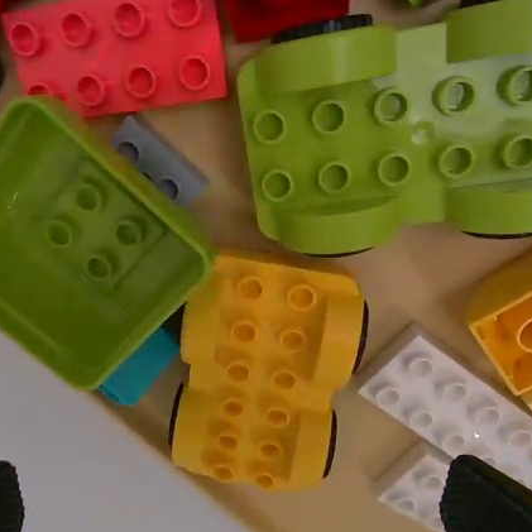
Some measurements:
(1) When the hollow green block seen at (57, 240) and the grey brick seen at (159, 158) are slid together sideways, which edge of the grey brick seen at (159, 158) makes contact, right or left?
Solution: left
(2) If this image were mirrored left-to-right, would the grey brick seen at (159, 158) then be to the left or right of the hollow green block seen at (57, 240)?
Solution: left
